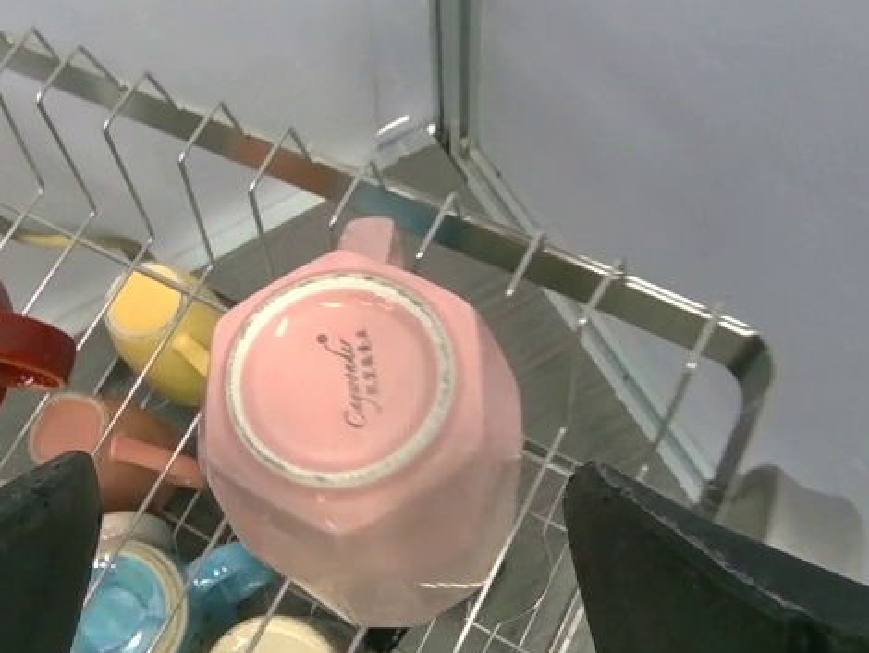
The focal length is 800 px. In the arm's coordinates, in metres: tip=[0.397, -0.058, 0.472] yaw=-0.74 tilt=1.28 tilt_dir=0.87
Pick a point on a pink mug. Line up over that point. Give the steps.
Pink mug: at (363, 420)
Going straight down, the gripper lands at: (336, 486)
Gap right in the picture ≈ 0.005 m
Gap up in the picture ≈ 0.014 m
Picture right, in the arm's axes = (cos(yaw), sin(yaw)) = (cos(-0.74), sin(-0.74)) = (0.738, -0.674)
Picture up, in the arm's axes = (-sin(yaw), cos(yaw)) = (0.674, 0.738)
Move = gap right · picture right + gap up · picture up = 0.005 · (0.738, -0.674) + 0.014 · (0.674, 0.738) = (0.013, 0.007) m
Target = tip + move = (0.397, -0.058) + (0.013, 0.007) = (0.410, -0.051) m
Length of the move = √(0.013² + 0.007²) = 0.015 m
Lined up before moving (within 0.02 m)? 0.015 < 0.02, so yes
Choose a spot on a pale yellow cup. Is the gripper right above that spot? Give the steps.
Pale yellow cup: at (145, 311)
Going straight down, the gripper lands at: (336, 486)
Gap right in the picture ≈ -0.168 m
Gap up in the picture ≈ 0.200 m
Picture right, in the arm's axes = (cos(yaw), sin(yaw)) = (cos(-0.74), sin(-0.74)) = (0.738, -0.674)
Picture up, in the arm's axes = (-sin(yaw), cos(yaw)) = (0.674, 0.738)
Move = gap right · picture right + gap up · picture up = -0.168 · (0.738, -0.674) + 0.200 · (0.674, 0.738) = (0.011, 0.261) m
Target = tip + move = (0.397, -0.058) + (0.011, 0.261) = (0.408, 0.203) m
Length of the move = √(0.011² + 0.261²) = 0.261 m
Lined up (within 0.02 m)? 0.261 ≥ 0.02, so no
